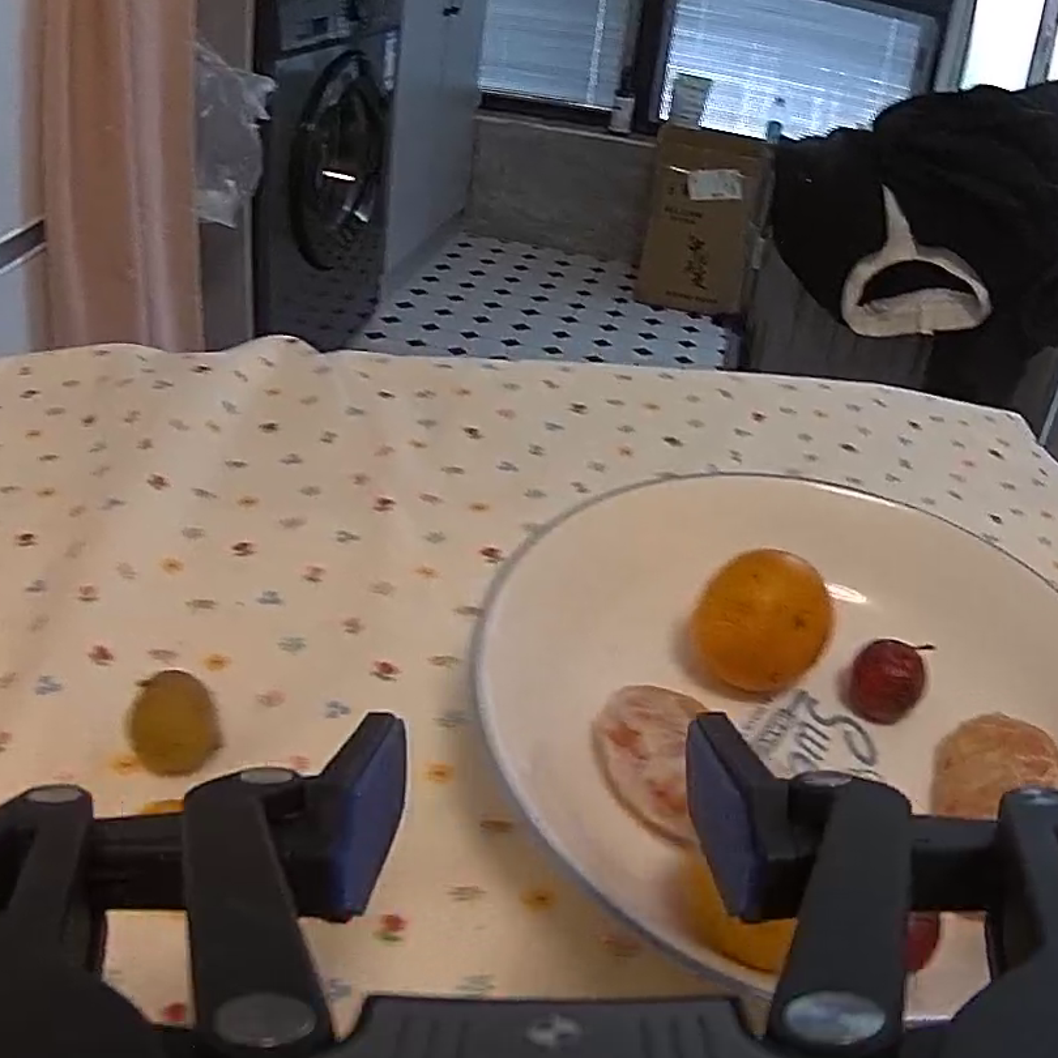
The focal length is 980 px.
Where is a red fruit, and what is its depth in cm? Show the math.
Location: (883, 683)
Edge pixels: (873, 721), (899, 641)
Apparent size = sqrt((899 - 873)**2 + (721 - 641)**2) = 84 px
True size ~ 2.6 cm
Distance from the camera = focal length * true size / apparent size = 980 * 2.6 / 84 = 30.3 cm
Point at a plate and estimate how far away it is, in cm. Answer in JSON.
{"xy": [585, 613], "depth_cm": 28.7}
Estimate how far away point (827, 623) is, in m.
0.279
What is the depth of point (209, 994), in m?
0.062
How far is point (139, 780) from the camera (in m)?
0.238
